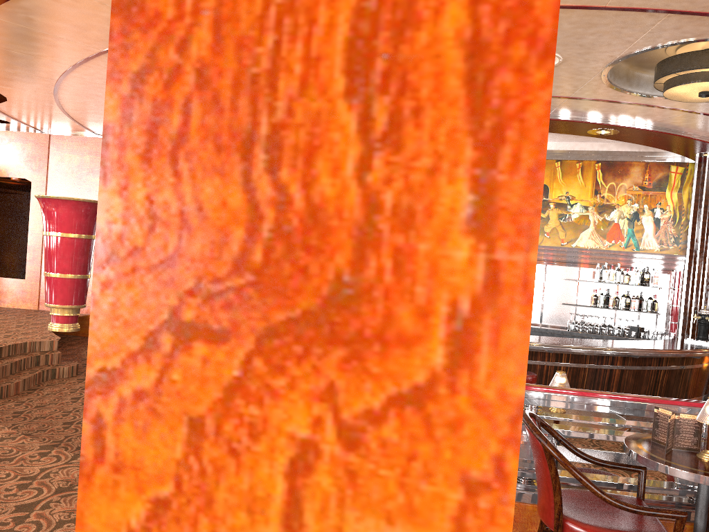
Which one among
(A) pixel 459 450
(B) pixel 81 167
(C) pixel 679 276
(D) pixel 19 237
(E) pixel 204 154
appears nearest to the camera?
(A) pixel 459 450

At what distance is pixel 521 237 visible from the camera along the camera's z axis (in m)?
0.42

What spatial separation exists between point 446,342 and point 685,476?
2.35 metres

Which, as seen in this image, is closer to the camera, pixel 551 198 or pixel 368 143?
pixel 368 143

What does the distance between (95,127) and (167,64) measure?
35.5ft

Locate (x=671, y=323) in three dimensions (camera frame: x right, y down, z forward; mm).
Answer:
(4581, 713, 8879)

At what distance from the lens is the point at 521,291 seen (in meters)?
0.42

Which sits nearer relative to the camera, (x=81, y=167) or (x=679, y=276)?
(x=679, y=276)

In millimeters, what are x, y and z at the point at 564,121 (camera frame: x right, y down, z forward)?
(2381, -1733, 6957)

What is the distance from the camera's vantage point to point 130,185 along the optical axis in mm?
483

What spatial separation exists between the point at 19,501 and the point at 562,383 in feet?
10.4

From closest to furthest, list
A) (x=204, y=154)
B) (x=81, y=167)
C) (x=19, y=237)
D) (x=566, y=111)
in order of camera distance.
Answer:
(x=204, y=154) → (x=566, y=111) → (x=81, y=167) → (x=19, y=237)

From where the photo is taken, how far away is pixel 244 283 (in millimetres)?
464

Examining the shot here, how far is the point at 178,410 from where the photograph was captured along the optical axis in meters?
0.48

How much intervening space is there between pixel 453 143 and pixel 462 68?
0.17 feet

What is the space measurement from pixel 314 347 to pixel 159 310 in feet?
0.42

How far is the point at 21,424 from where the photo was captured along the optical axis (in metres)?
5.76

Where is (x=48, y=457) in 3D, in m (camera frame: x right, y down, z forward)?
(-1.94, 1.16, 3.90)

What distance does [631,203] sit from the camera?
356 inches

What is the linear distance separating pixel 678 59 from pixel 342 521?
5544 mm

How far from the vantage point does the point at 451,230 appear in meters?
0.43

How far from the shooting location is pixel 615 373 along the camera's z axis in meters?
7.07

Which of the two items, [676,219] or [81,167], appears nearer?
[676,219]
